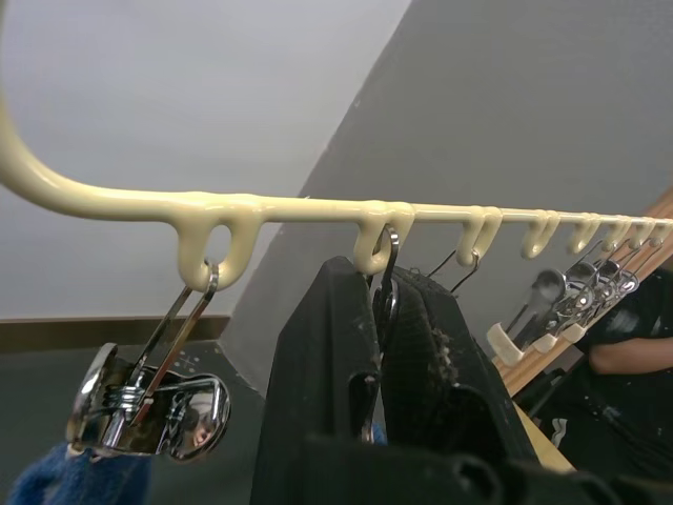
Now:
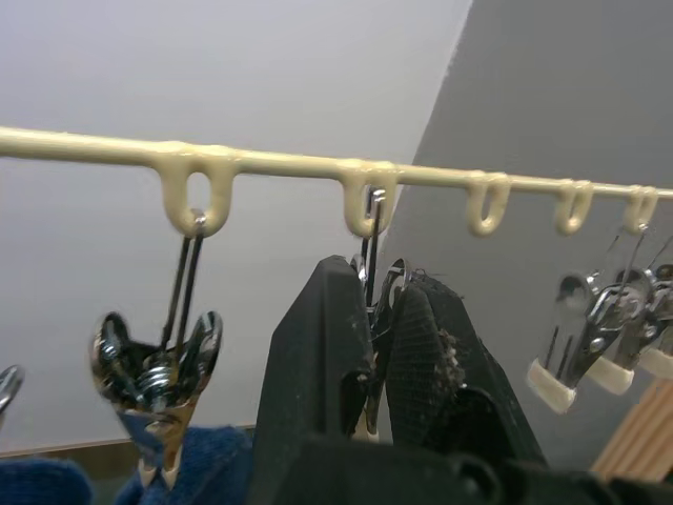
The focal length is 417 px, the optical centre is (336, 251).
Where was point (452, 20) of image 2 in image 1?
out of view
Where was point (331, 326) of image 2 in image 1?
on the gripper
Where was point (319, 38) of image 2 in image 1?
out of view
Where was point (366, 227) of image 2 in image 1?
moved
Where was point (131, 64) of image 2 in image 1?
out of view
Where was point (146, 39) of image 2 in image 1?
out of view
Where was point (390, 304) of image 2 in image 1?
on the gripper
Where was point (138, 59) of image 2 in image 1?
out of view
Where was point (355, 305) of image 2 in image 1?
on the gripper
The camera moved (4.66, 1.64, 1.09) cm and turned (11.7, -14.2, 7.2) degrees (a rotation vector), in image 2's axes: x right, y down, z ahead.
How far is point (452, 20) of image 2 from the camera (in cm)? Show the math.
In image 1: out of view, so can't triangulate
Depth by eye ≈ 75.2 cm
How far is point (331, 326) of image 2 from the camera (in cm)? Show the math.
In image 1: it moves with the camera, so can't triangulate
Depth by eye ≈ 6.8 cm
